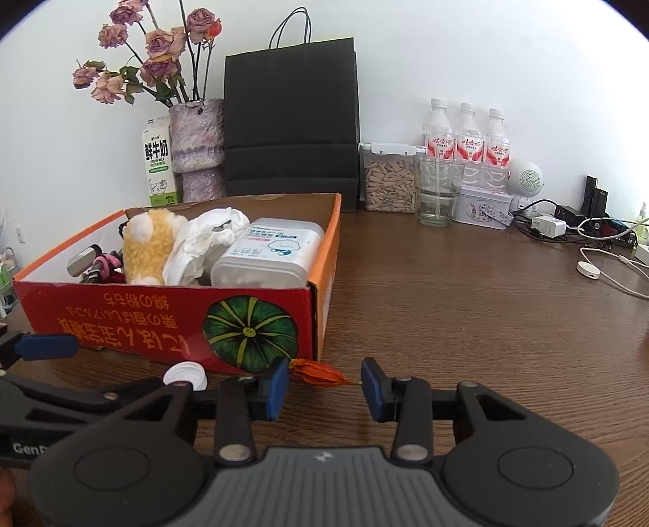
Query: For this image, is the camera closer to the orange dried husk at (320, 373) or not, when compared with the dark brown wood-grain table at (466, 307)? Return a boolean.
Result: True
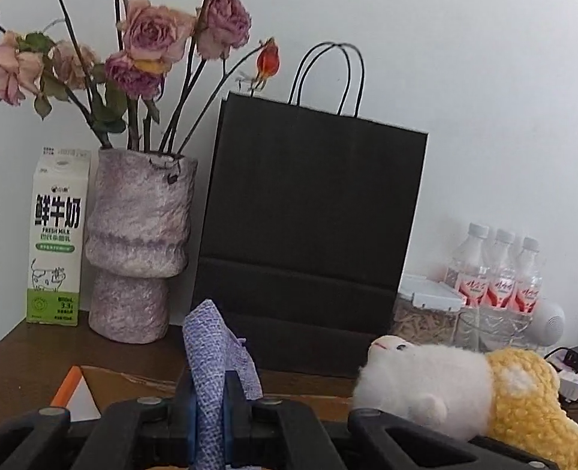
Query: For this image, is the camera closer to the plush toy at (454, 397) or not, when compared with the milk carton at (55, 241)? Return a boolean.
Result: True
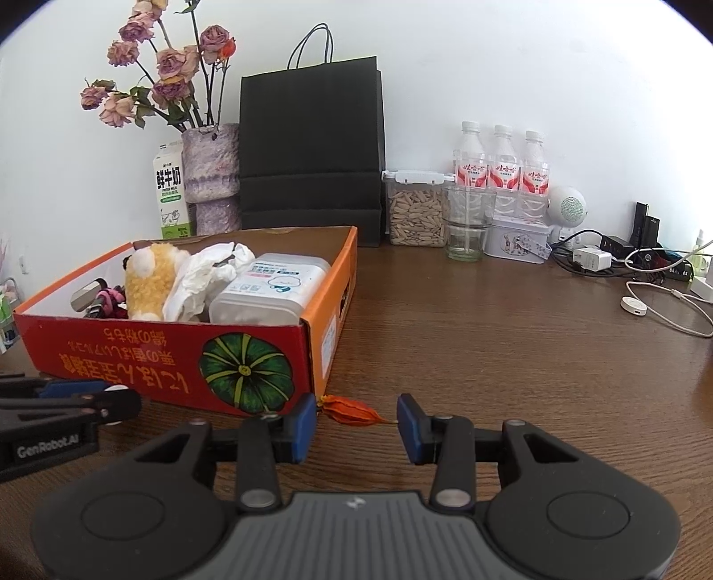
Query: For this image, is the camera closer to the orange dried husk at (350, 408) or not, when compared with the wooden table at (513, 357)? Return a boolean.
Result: True
